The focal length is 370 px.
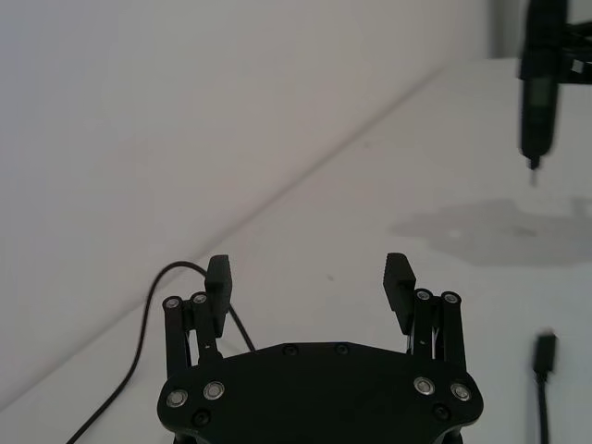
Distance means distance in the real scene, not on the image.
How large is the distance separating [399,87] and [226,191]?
425mm

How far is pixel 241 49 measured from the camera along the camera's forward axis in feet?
1.497

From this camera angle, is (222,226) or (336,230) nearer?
(336,230)

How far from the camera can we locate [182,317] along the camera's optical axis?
0.462 ft

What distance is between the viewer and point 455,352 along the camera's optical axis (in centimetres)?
12.2

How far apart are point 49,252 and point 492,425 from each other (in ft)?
1.287

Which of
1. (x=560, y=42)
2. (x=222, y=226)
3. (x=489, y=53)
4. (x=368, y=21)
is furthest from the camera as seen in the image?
(x=489, y=53)

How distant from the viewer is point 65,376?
0.355 metres

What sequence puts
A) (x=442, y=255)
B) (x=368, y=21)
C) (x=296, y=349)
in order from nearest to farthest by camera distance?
(x=296, y=349), (x=442, y=255), (x=368, y=21)

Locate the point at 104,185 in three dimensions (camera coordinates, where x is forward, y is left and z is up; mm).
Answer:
(380, 200, 40)

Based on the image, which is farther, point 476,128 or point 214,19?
point 476,128

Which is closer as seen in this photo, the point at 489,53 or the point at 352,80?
the point at 352,80

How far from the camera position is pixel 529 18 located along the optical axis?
0.236m

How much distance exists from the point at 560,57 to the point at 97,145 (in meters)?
0.398

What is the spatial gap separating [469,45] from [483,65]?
110mm

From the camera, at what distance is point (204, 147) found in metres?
0.460

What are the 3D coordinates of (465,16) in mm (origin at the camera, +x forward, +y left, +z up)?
(783, -371, 451)

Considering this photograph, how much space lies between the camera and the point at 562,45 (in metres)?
0.232

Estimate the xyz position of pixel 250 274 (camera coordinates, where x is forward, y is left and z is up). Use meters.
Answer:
(0.377, 0.046, -0.052)

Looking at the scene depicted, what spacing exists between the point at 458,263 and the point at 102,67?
385 millimetres

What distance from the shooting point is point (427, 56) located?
2.452ft

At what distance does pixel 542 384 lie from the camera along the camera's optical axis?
0.223 m

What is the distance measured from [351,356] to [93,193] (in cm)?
35.2
